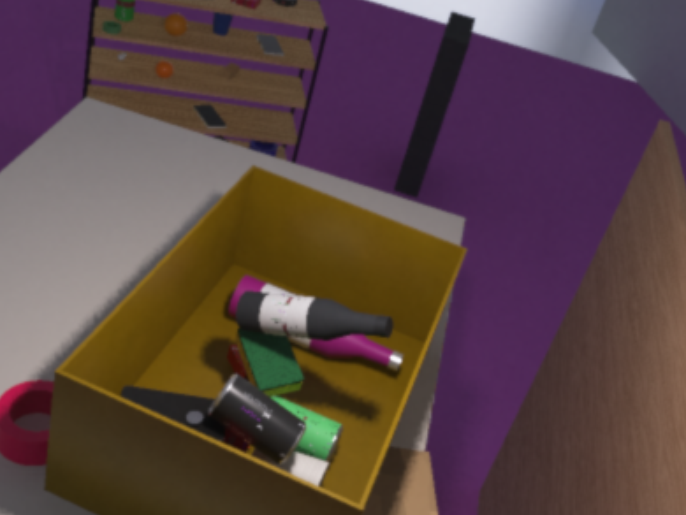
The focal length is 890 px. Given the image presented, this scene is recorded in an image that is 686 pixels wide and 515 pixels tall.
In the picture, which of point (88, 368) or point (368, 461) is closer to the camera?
point (88, 368)

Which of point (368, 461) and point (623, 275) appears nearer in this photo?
point (368, 461)

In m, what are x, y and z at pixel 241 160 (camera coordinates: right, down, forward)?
(-0.227, -0.217, 1.993)

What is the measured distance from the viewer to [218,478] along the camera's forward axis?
1082mm

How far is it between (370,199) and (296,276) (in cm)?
40.4

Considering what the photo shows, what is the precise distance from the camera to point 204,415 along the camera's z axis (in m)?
1.223

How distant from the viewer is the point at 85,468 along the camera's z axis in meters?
1.156

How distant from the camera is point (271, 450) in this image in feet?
3.920

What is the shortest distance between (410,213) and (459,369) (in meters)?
1.024

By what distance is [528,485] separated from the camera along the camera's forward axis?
6.483 ft

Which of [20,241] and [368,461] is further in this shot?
[20,241]

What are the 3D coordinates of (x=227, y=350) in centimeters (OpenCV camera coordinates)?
(-19.2, 15.5, 149.7)

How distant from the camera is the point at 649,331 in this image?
1.491 m

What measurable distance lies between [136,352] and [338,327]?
30.8 cm

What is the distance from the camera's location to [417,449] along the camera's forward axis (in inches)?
56.28

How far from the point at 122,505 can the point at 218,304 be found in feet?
1.575

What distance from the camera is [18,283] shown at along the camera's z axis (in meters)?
1.507
